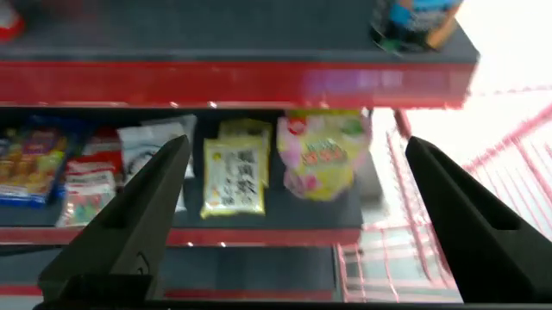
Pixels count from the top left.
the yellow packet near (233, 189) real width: 4.7 in
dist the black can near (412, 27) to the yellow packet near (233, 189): 18.3 in
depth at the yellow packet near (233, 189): 23.7 in
